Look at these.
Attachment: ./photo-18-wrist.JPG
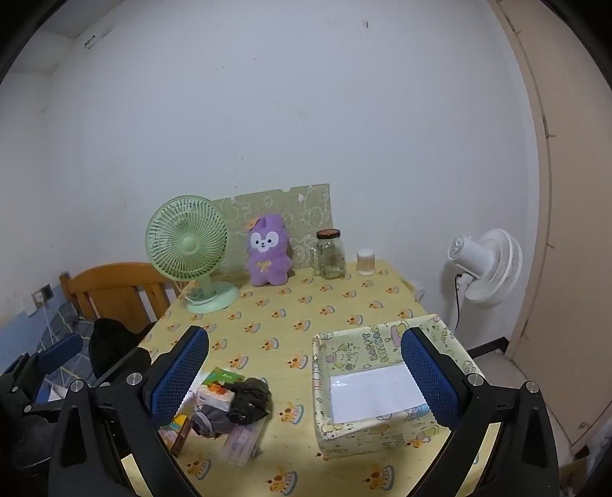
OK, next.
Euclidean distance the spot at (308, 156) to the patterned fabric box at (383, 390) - 26.4 inches
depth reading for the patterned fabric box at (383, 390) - 11.9 inches
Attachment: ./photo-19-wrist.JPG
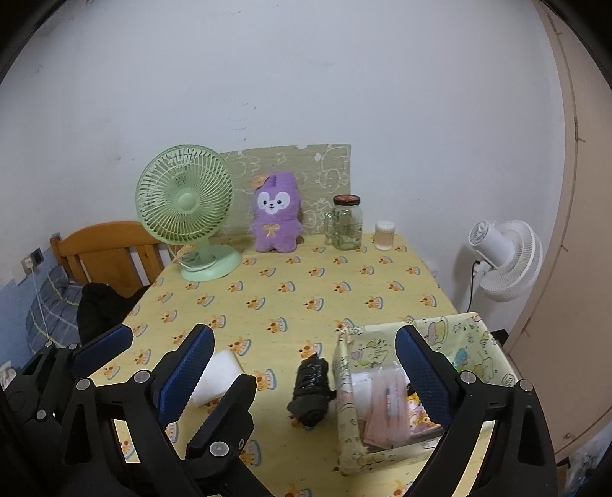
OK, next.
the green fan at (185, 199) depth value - 15.9 inches
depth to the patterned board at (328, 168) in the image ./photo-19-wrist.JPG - 25.4 inches
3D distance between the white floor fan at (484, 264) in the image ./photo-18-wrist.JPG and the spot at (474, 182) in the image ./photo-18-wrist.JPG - 13.3 inches
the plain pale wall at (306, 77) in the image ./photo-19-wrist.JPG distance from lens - 20.0 inches
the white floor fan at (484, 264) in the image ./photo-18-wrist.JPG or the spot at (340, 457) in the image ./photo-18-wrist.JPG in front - the spot at (340, 457) in the image ./photo-18-wrist.JPG
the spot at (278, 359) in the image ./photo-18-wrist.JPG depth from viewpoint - 16.5 inches
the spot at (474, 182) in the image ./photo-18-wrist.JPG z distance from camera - 27.8 inches
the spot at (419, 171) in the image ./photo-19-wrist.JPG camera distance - 24.8 inches
